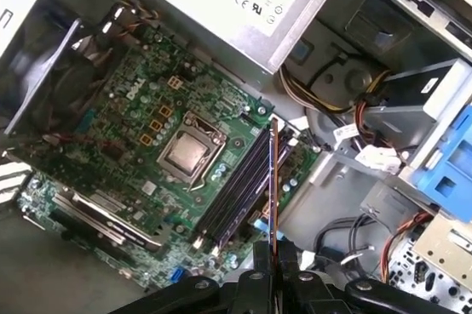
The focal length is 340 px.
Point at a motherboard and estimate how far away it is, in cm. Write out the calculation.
Pixel: (156, 185)
Endpoints: (97, 255), (221, 73)
Apparent span = √((221 - 97)² + (255 - 73)²) = 220 px
True span ≈ 24.2 cm
Distance from the camera = focal length × true span / apparent span = 340 × 24.2 / 220 = 37.4 cm
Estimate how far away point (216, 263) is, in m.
0.374
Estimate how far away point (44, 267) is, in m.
0.319
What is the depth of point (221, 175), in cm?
36.4
